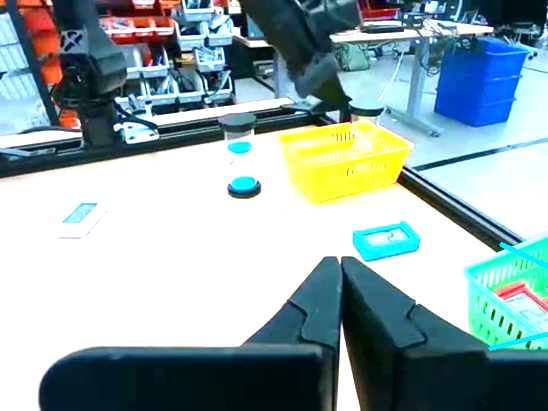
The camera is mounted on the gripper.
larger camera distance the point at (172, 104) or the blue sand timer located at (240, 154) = The point at (172, 104)
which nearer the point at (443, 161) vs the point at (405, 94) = The point at (443, 161)
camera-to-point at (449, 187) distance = 1.96 metres
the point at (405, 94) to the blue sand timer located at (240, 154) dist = 3.15 metres
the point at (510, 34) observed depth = 3.64 metres
